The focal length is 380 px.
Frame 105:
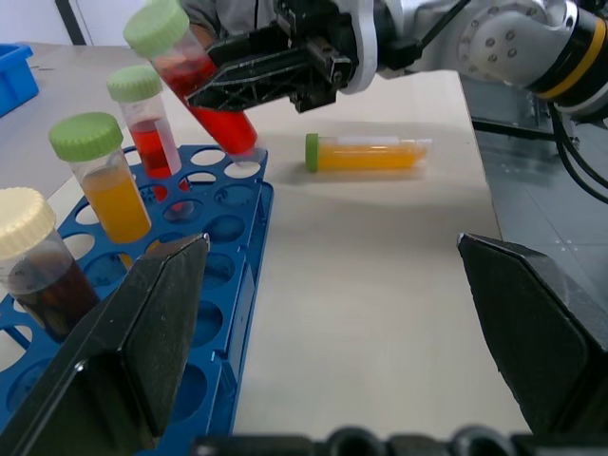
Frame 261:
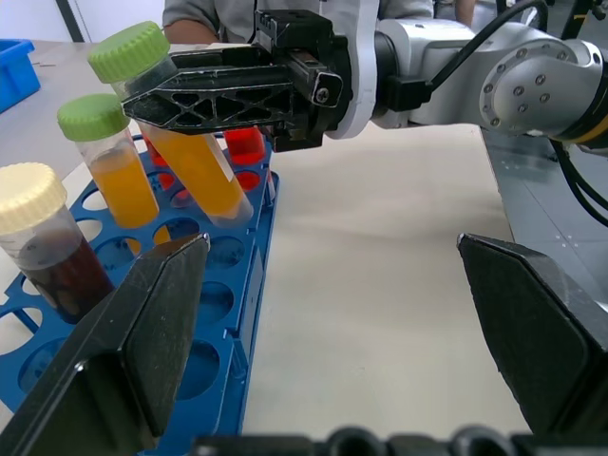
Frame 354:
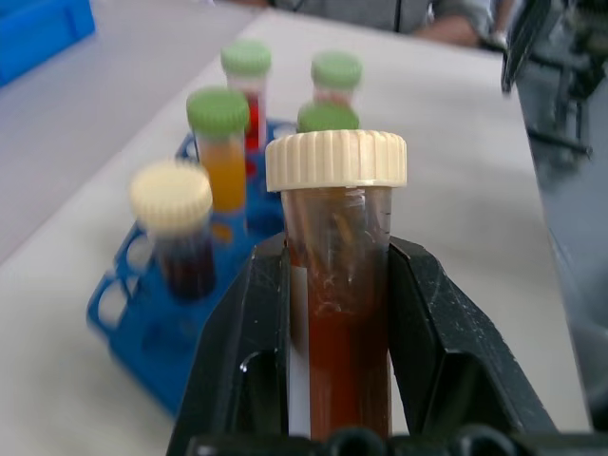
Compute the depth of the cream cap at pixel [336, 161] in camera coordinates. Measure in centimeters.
~7.3 cm.
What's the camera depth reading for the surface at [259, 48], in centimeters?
~25.5 cm.
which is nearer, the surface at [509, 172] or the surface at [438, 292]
The surface at [438, 292].
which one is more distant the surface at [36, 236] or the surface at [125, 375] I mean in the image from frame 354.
The surface at [36, 236].
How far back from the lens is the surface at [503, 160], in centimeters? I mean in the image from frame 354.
~39.0 cm.
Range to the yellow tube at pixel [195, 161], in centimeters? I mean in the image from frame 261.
~19.1 cm.
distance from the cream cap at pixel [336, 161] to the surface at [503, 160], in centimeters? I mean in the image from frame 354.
~38.0 cm.
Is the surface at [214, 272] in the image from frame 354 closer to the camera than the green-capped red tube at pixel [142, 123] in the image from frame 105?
Yep.
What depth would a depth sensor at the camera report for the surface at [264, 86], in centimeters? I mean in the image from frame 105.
~22.5 cm.
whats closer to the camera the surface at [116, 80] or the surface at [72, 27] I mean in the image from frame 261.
The surface at [116, 80].
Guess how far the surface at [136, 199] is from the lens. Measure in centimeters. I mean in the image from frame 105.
~22.5 cm.
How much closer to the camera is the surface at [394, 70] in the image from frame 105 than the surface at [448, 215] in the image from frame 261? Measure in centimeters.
4.3 cm.
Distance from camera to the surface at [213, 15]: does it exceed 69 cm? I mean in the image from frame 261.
Yep.
